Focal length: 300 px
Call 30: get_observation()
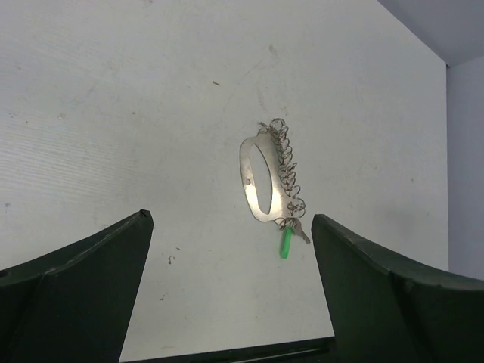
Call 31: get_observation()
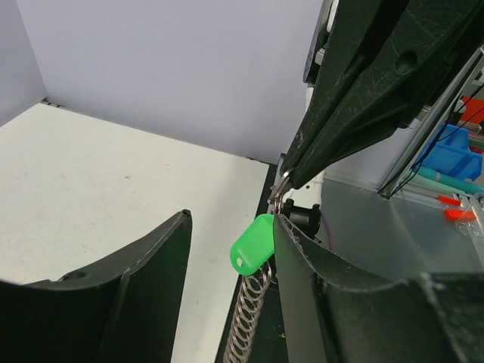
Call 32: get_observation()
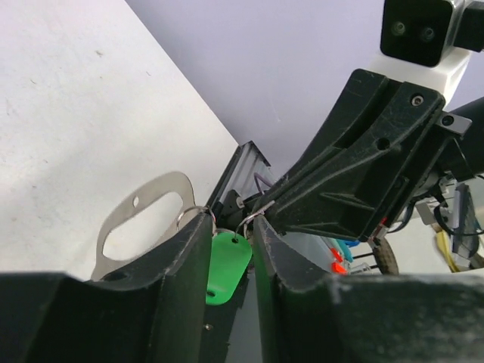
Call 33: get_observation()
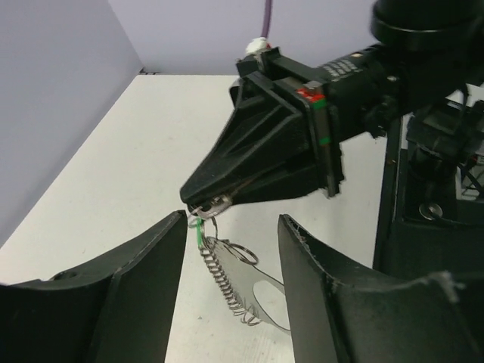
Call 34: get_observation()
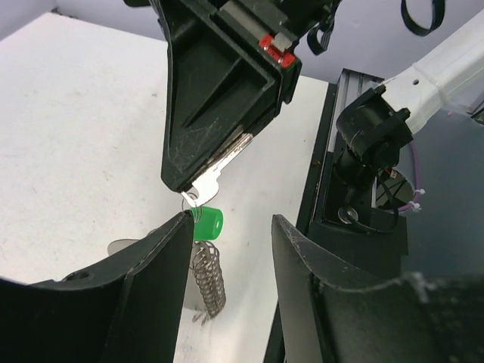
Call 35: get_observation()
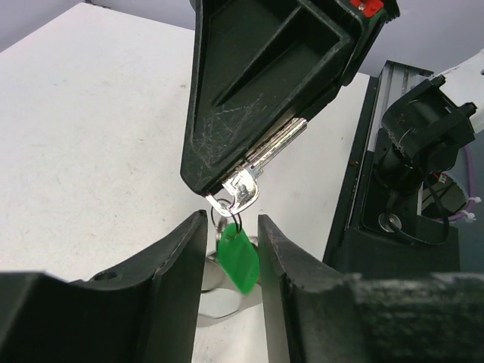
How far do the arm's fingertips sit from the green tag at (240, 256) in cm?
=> 1.9
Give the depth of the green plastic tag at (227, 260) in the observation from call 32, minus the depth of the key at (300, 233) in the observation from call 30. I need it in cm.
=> -29.1
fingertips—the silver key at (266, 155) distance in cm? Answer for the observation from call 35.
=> 4.1
